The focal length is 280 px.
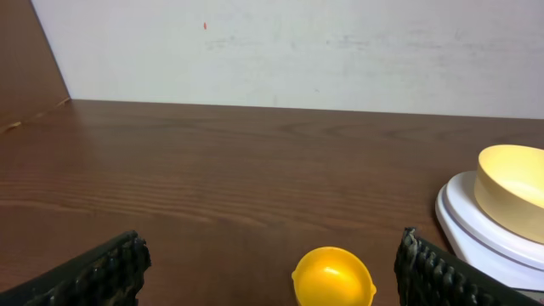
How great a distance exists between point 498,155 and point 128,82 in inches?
27.07

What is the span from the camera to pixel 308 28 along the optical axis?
1.749 ft

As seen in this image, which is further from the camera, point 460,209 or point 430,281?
point 460,209

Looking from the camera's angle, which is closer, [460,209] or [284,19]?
[460,209]

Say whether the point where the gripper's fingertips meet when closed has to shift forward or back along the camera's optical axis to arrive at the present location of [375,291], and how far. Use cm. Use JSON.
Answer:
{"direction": "forward", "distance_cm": 13.6}

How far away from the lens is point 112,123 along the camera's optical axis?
1.734 ft

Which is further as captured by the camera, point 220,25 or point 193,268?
point 220,25

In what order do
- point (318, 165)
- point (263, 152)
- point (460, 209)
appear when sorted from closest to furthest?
point (460, 209)
point (318, 165)
point (263, 152)

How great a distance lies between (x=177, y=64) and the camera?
0.59 metres

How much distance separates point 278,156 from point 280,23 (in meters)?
0.28

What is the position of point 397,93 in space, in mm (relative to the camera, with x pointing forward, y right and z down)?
(581, 259, -127)

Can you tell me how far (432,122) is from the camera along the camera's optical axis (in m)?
0.53

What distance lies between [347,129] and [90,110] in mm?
533

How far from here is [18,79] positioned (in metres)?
0.53

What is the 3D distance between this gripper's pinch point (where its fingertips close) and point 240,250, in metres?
0.20

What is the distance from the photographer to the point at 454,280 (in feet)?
0.23

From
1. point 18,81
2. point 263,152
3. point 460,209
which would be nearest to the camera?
point 460,209

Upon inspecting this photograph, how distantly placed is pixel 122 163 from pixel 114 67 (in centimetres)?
31.3

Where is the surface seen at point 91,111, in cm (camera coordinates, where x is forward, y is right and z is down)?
(57.9, -38.8, -8.7)

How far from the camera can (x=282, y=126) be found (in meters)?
0.52

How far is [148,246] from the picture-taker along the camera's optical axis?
289 millimetres

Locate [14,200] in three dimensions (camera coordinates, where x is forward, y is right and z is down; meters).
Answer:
(0.347, -0.330, 0.060)

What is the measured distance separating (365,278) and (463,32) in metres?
0.51

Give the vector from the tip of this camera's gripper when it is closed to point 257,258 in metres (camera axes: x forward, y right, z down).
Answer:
(0.182, -0.017, 0.073)

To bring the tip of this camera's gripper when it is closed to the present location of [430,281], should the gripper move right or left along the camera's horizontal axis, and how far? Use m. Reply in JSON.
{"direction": "right", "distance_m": 0.047}

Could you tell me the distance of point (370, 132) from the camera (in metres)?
0.50

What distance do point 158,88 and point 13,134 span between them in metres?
0.27
